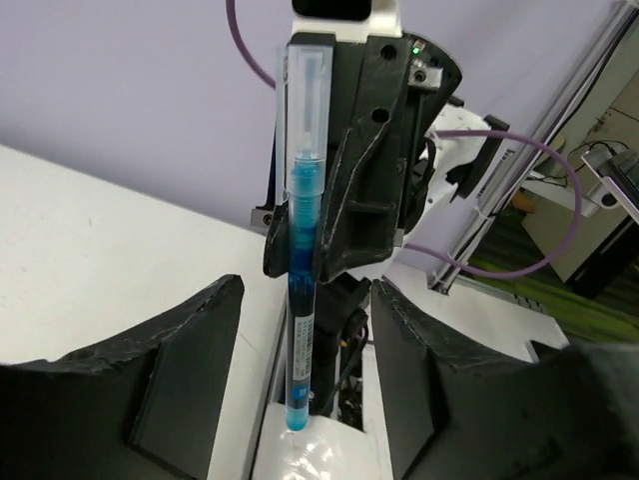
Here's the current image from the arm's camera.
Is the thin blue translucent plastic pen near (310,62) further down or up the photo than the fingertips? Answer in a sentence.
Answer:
The thin blue translucent plastic pen near (310,62) is further up in the photo.
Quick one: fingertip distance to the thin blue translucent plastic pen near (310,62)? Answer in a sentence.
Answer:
Measured from the fingertips, the thin blue translucent plastic pen near (310,62) is 0.078 meters away.
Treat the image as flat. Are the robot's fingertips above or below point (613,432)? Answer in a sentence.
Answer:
In the image, the robot's fingertips are above point (613,432).
